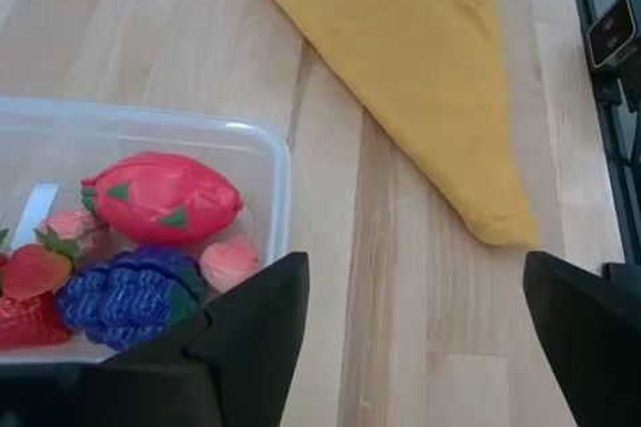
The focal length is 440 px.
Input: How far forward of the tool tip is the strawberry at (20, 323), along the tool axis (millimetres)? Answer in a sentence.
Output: The approach depth from the fingertips to the strawberry at (20, 323) is about 60 millimetres.
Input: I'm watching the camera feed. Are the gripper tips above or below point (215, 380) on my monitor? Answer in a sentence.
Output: The gripper tips appear above point (215, 380) in the image.
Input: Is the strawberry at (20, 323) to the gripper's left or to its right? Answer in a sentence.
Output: The side of the gripper that the strawberry at (20, 323) is on is the left.
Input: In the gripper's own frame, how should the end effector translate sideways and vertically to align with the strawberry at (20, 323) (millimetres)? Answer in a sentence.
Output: To line the gripper up with the strawberry at (20, 323) in its own frame, it should move 166 millimetres left and 60 millimetres down.
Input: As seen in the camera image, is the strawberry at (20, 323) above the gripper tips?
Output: No.
